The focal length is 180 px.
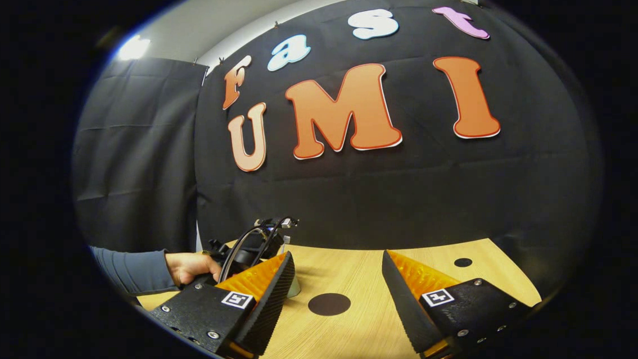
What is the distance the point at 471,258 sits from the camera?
0.997 ft

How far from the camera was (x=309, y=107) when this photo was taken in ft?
1.871

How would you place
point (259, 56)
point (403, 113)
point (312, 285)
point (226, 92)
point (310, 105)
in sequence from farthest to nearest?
point (226, 92) > point (259, 56) > point (310, 105) > point (403, 113) > point (312, 285)

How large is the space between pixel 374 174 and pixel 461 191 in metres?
0.267

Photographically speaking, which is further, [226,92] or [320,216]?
[226,92]

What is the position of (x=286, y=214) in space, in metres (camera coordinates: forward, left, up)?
(0.710, 0.133, -0.162)

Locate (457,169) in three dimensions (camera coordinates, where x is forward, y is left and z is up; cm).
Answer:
(38.2, -37.3, 2.8)

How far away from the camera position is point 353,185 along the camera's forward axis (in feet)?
1.799

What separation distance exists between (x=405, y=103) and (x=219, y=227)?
3.650 ft

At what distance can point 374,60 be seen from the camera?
43.8 cm

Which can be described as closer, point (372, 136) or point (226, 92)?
point (372, 136)

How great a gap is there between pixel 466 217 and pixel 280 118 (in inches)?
29.30

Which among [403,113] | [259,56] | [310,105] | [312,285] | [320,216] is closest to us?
[312,285]

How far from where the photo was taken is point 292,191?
674 mm

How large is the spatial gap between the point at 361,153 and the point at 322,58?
17.31 inches

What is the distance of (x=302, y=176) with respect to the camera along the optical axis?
0.637m

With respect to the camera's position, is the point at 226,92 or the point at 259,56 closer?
the point at 259,56

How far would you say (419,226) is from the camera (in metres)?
0.464

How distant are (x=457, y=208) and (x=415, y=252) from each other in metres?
0.198

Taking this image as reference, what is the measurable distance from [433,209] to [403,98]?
373 mm

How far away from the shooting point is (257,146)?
2.390 feet

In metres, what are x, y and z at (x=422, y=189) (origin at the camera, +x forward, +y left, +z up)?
(0.443, -0.288, -0.033)

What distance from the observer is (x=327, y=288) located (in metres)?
0.363
